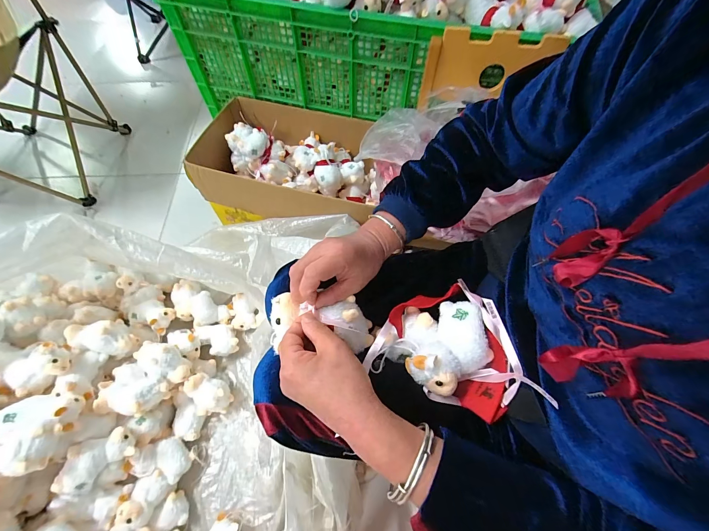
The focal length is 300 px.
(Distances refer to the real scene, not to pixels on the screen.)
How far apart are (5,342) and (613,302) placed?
41.11 inches

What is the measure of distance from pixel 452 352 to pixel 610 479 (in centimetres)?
15.3

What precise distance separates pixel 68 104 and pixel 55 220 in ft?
2.650

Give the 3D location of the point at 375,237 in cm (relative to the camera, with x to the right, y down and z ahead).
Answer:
(2.7, -3.6, 38.2)

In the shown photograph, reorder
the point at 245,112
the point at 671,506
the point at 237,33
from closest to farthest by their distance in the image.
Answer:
the point at 671,506 < the point at 237,33 < the point at 245,112

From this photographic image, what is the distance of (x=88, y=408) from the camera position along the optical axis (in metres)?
0.609

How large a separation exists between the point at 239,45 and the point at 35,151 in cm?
100.8

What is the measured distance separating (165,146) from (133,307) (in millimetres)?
759

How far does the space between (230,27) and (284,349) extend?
822 millimetres

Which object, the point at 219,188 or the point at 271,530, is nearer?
the point at 271,530

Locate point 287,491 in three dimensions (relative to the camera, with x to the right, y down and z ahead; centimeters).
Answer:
(-11.2, 37.7, 50.0)

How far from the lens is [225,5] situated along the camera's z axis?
2.241 ft

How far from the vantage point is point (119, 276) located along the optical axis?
2.595 ft

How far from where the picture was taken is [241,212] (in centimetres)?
86.9

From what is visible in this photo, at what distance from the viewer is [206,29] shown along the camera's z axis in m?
0.748

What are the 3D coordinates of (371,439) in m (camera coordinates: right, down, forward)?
(0.014, 0.147, 0.254)

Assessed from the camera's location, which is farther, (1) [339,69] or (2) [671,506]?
(1) [339,69]

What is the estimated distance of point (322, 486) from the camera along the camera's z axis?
50.6cm

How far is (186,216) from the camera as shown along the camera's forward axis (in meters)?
1.085

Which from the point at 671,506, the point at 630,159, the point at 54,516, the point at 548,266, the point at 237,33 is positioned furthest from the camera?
the point at 237,33

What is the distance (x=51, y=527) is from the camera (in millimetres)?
518

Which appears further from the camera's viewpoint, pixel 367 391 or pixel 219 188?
pixel 219 188

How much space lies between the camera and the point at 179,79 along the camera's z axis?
144.7cm
